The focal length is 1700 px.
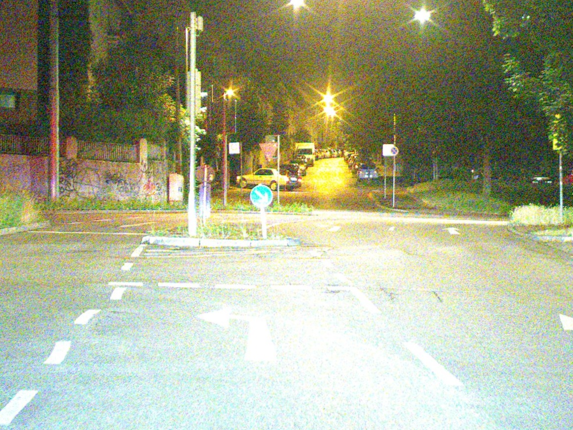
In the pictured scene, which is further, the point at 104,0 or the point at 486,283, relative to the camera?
the point at 104,0

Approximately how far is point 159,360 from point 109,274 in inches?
393

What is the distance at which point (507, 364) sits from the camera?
13373 millimetres

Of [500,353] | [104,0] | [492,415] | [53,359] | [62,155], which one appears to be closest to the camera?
[492,415]

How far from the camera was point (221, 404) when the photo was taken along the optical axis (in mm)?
10766

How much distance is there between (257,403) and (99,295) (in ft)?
28.9

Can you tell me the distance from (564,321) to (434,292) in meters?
3.76

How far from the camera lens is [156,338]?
1489cm

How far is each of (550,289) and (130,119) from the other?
44173mm

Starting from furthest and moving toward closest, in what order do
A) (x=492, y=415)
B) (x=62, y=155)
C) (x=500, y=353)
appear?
1. (x=62, y=155)
2. (x=500, y=353)
3. (x=492, y=415)

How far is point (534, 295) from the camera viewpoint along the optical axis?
2093 centimetres

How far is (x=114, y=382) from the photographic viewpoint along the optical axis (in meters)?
11.8

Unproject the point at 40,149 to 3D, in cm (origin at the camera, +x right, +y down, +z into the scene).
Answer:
(-878, -231, 6100)

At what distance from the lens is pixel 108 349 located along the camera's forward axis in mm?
14063

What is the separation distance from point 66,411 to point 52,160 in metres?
51.2

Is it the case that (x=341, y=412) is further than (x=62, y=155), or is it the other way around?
(x=62, y=155)

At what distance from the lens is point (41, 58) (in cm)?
6542

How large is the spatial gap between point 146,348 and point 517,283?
1003 centimetres

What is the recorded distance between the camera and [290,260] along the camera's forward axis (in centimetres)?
2727

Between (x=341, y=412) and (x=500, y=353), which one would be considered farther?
(x=500, y=353)

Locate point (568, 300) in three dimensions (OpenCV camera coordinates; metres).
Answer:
(3.37, 1.01, 20.25)

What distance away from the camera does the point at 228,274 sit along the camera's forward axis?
76.8ft

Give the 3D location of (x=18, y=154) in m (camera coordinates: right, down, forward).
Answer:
(-9.37, -2.08, 59.83)
